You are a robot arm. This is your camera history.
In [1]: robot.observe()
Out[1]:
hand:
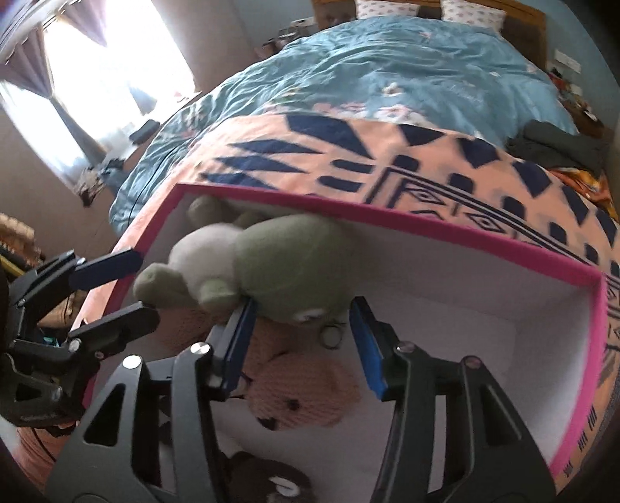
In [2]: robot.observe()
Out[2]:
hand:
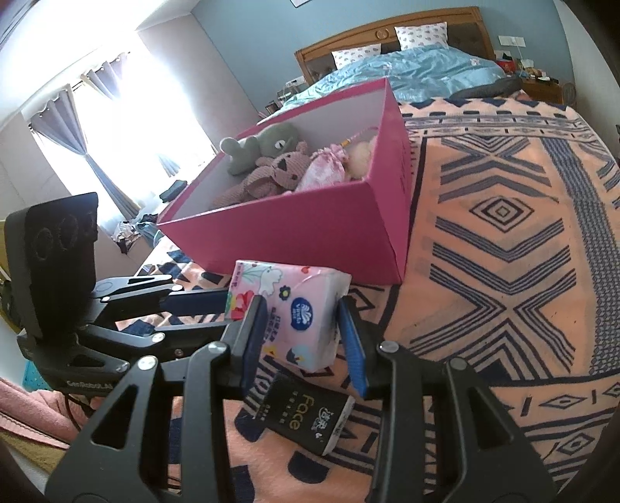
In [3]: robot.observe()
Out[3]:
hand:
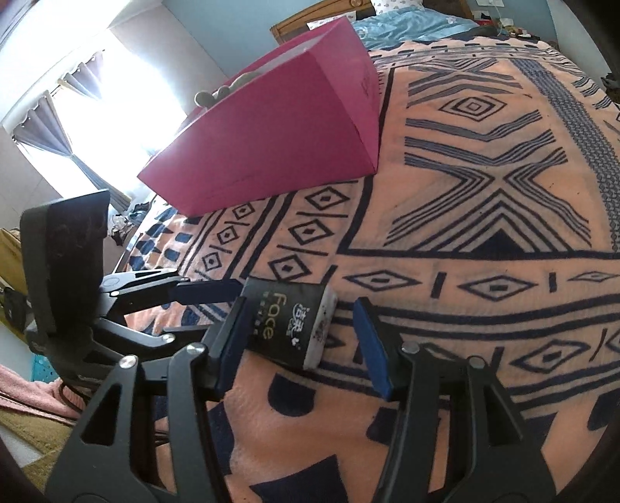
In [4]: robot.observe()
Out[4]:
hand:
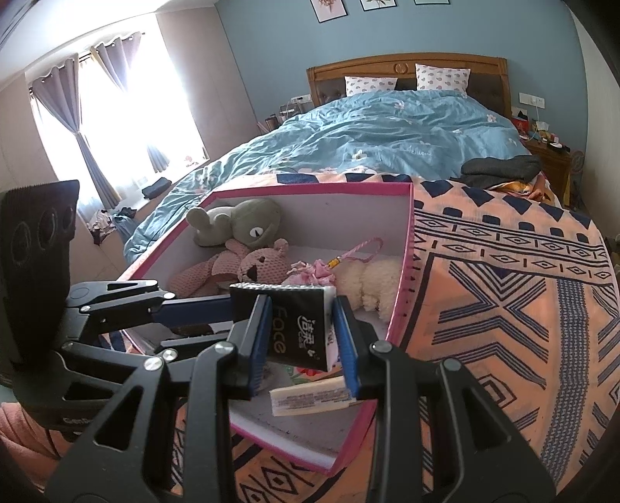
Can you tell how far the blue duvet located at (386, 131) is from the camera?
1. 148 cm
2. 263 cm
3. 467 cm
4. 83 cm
4.
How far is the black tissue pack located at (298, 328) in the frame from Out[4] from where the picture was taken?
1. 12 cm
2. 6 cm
1.
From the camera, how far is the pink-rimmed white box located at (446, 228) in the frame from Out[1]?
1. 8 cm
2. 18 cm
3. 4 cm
1.
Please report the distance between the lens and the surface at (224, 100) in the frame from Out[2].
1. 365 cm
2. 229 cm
2.
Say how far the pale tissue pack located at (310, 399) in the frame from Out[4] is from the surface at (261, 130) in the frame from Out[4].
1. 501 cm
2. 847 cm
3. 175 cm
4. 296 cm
4.
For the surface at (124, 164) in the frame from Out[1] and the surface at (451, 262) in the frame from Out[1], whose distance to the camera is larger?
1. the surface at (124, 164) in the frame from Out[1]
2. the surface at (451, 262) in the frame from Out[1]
1.
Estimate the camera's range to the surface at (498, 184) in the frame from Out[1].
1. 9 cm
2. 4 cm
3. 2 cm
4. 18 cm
4.
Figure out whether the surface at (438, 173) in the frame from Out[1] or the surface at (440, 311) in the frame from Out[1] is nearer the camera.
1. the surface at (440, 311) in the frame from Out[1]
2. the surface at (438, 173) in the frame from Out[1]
1.
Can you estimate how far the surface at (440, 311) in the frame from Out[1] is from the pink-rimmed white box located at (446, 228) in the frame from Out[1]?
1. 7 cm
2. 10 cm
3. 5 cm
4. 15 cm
2.
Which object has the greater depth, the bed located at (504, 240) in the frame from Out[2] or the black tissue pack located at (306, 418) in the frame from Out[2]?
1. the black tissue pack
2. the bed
2.
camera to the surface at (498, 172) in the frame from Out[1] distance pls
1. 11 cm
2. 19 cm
2.
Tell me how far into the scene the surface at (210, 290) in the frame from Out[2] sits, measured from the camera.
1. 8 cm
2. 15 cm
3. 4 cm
2.
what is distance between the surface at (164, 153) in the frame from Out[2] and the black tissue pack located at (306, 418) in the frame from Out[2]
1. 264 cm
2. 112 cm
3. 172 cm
1.
